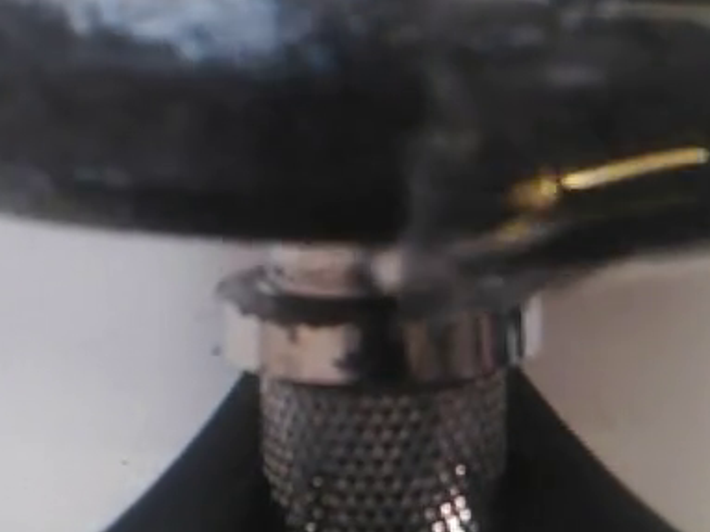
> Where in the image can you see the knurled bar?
<379, 503>
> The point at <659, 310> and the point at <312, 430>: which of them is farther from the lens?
the point at <659, 310>
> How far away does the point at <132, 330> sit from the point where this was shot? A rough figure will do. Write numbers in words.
fifteen centimetres
